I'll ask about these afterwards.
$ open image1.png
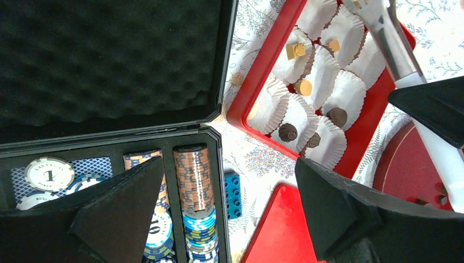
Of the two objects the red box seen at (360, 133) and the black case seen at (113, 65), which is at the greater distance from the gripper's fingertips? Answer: the red box
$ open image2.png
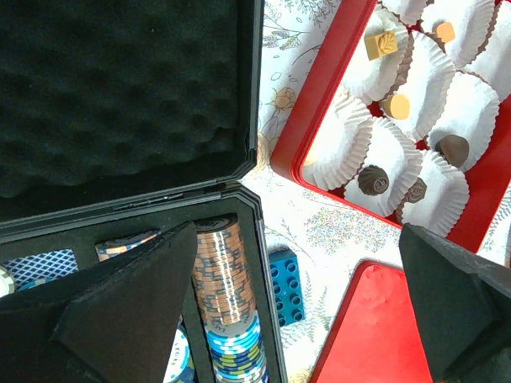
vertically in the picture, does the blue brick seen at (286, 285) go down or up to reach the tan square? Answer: up
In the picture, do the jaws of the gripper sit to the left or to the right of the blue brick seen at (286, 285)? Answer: right
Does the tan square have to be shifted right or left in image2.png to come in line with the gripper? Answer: left
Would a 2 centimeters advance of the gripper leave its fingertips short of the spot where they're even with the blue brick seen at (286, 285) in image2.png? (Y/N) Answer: Y
